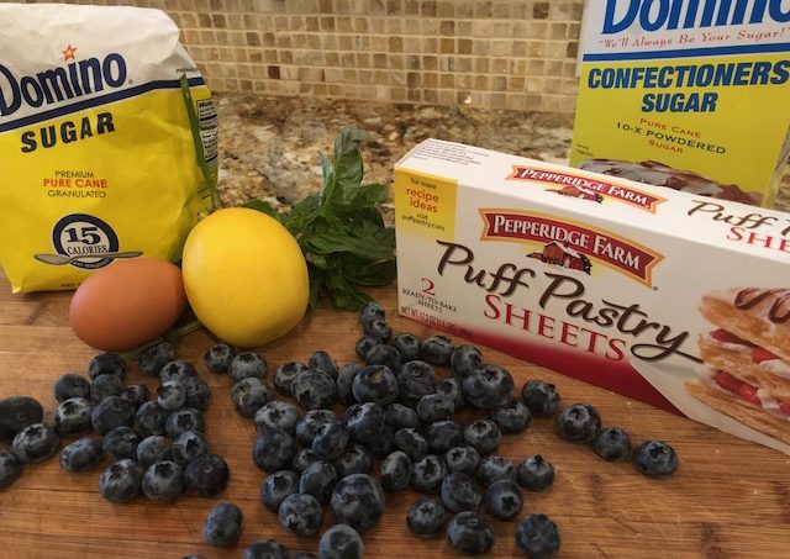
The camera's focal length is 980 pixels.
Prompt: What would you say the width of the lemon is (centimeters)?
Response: 6.6 cm

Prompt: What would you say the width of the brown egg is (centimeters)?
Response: 4.1 cm

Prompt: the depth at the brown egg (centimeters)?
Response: 45.9 cm

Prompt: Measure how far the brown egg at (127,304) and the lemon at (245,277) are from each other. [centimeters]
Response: 5.7 cm

